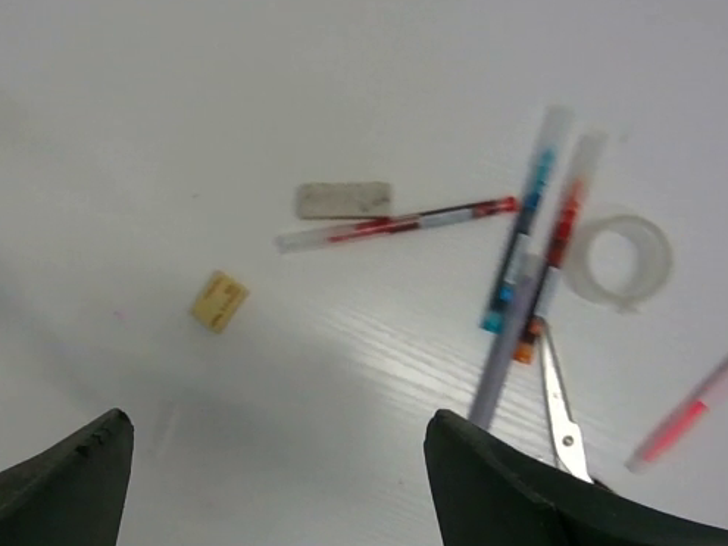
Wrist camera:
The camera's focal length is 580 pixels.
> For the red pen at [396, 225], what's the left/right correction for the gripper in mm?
right 70
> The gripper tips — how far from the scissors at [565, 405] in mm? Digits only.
250
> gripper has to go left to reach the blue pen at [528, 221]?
no
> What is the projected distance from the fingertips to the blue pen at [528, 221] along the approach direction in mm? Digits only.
194
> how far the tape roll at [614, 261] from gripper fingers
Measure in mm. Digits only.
278
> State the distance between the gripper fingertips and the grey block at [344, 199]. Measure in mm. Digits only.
223
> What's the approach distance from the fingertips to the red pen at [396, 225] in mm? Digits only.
196
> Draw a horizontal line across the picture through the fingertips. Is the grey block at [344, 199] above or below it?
above
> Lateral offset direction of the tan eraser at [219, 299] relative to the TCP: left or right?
left
